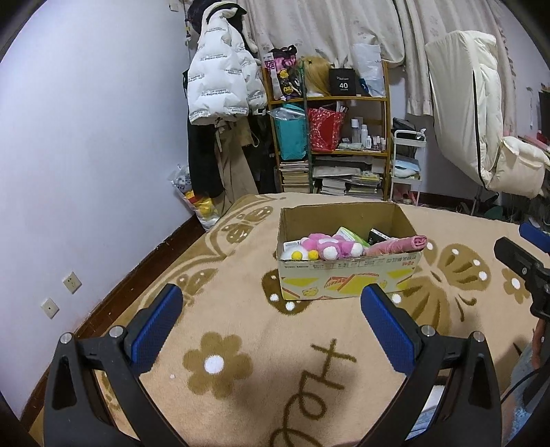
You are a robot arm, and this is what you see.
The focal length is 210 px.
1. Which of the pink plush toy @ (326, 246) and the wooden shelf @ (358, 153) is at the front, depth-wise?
the pink plush toy
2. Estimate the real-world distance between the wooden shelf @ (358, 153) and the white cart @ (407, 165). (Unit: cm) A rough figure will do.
31 cm
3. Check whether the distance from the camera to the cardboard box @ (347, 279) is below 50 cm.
yes
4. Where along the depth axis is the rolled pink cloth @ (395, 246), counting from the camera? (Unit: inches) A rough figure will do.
12 in
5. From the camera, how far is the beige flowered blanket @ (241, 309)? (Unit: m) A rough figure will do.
0.36 m
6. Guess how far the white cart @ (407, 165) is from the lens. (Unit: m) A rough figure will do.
1.02 m
